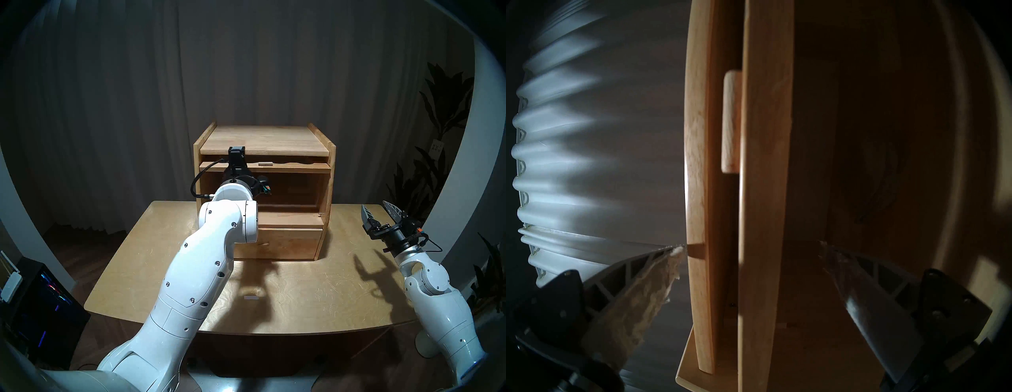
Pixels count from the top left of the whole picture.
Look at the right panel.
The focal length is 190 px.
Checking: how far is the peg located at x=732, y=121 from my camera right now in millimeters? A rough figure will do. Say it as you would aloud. seventy-three millimetres
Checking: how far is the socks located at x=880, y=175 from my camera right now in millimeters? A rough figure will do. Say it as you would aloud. one hundred ninety-seven millimetres
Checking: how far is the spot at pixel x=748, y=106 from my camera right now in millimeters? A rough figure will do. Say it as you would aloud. sixty-four millimetres
